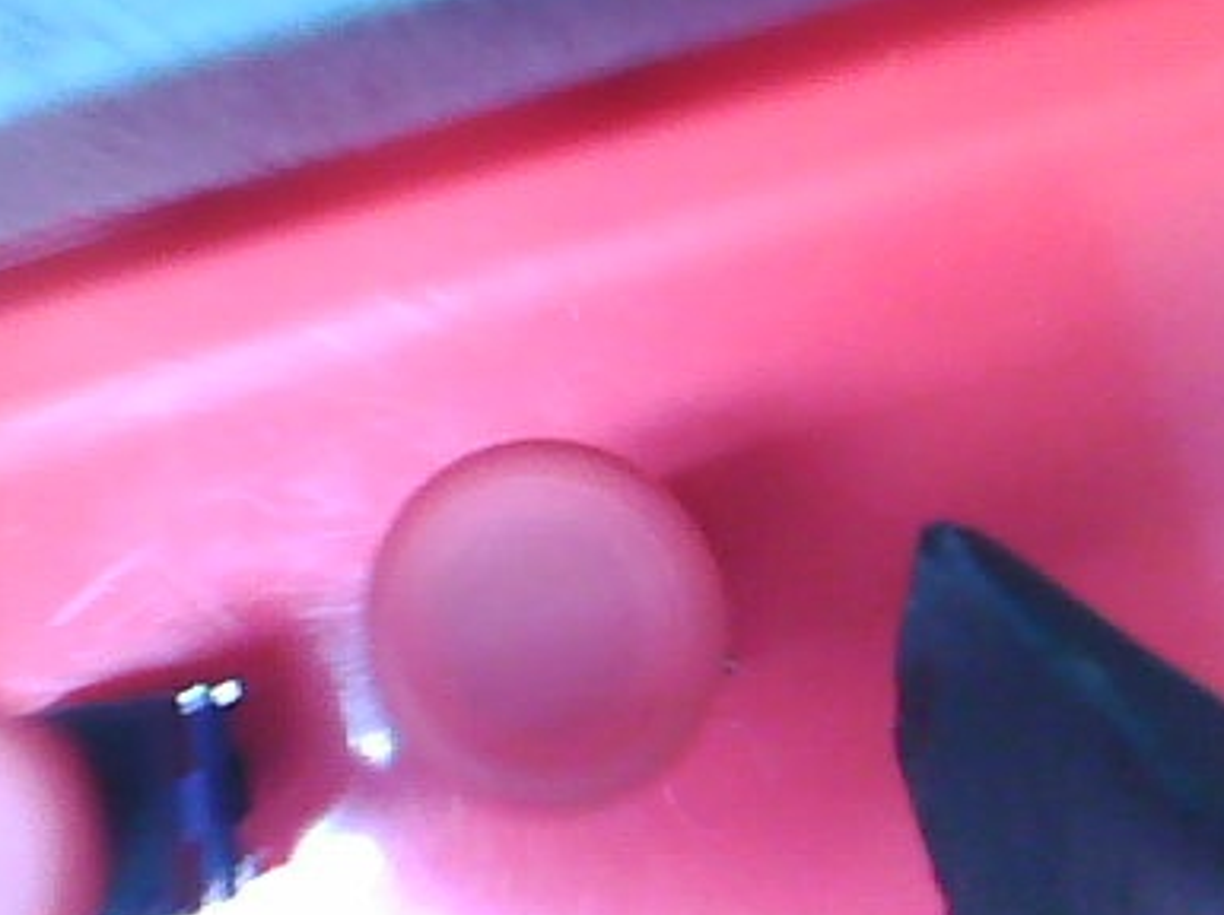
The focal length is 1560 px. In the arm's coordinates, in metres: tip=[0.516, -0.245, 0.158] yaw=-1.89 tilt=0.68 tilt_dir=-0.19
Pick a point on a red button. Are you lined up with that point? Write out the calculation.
Red button: pixel (548, 614)
Spot straight below the gripper: (506, 685)
Error right in the picture ~ 0.005 m
Error up in the picture ~ 0.007 m
Picture right, in the arm's axes = (cos(yaw), sin(yaw)) = (cos(-1.89), sin(-1.89)) = (-0.314, -0.949)
Picture up, in the arm's axes = (-sin(yaw), cos(yaw)) = (0.949, -0.314)
Move = error right * picture right + error up * picture up = 0.005 * (-0.314, -0.949) + 0.007 * (0.949, -0.314) = (0.005, -0.007) m
Target = tip + move = (0.516, -0.245) + (0.005, -0.007) = (0.521, -0.252) m
Distance to move = sqrt(0.005**2 + (-0.007)**2) = 0.009 m
Lined up (within 0.02 m)? 0.009 < 0.02, so yes
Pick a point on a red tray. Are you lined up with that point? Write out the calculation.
Red tray: pixel (1003, 271)
Spot straight below the gripper: (506, 685)
Error right in the picture ~ 0.073 m
Error up in the picture ~ 0.061 m
Picture right, in the arm's axes = (cos(yaw), sin(yaw)) = (cos(-1.89), sin(-1.89)) = (-0.314, -0.949)
Picture up, in the arm's axes = (-sin(yaw), cos(yaw)) = (0.949, -0.314)
Move = error right * picture right + error up * picture up = 0.073 * (-0.314, -0.949) + 0.061 * (0.949, -0.314) = (0.035, -0.088) m
Target = tip + move = (0.516, -0.245) + (0.035, -0.088) = (0.551, -0.333) m
Distance to move = sqrt(0.035**2 + (-0.088)**2) = 0.095 m
Lined up (within 0.02 m)? 0.095 >= 0.02, so no
